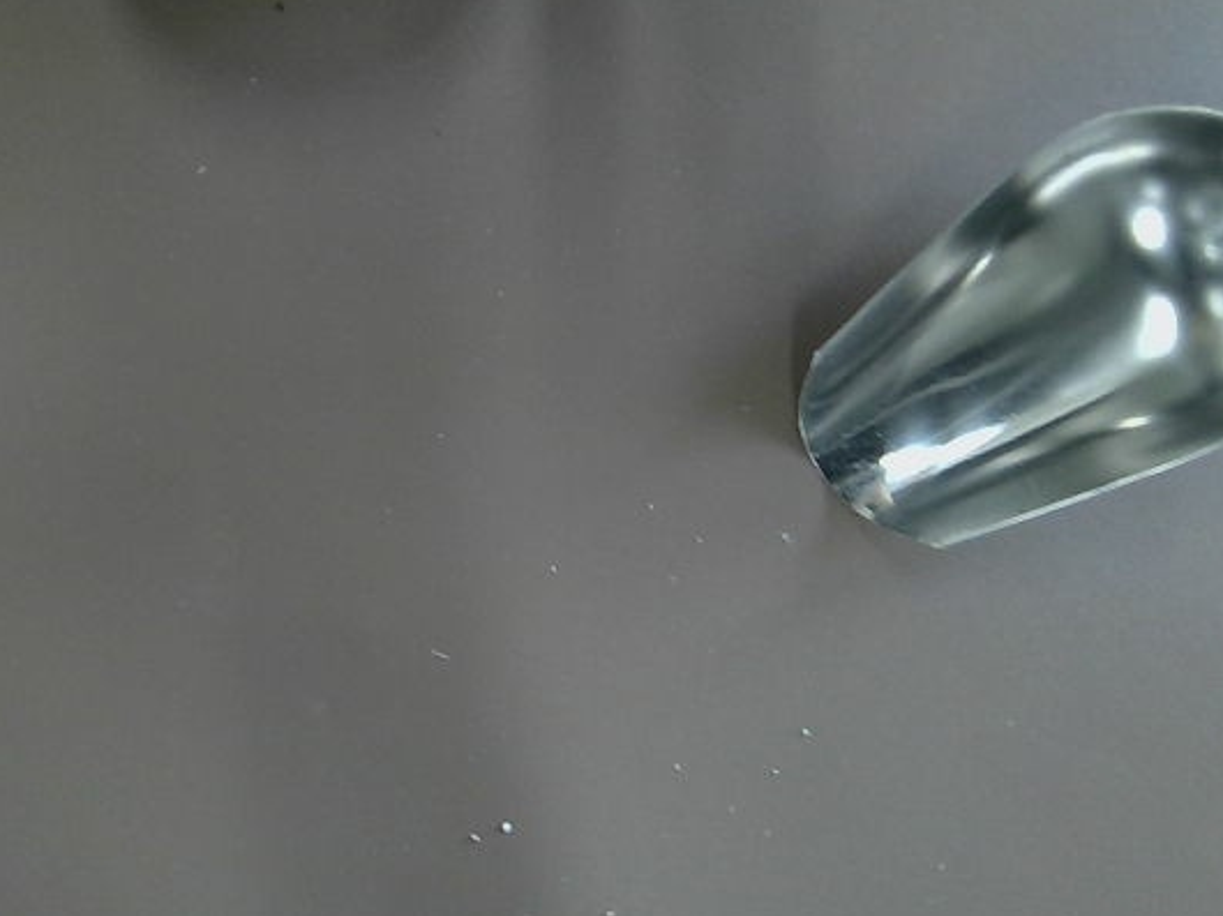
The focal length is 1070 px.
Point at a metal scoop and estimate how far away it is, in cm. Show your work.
Pixel: (1051, 358)
Edges: (991, 194), (1100, 491)
Span in the image = sqrt((1100 - 991)^2 + (491 - 194)^2) = 316 px
True span ≈ 9.4 cm
Depth = focal length * true span / span in the image = 1070 * 9.4 / 316 = 31.8 cm
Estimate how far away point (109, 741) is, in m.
0.36
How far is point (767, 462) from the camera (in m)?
0.34
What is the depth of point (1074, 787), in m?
0.34
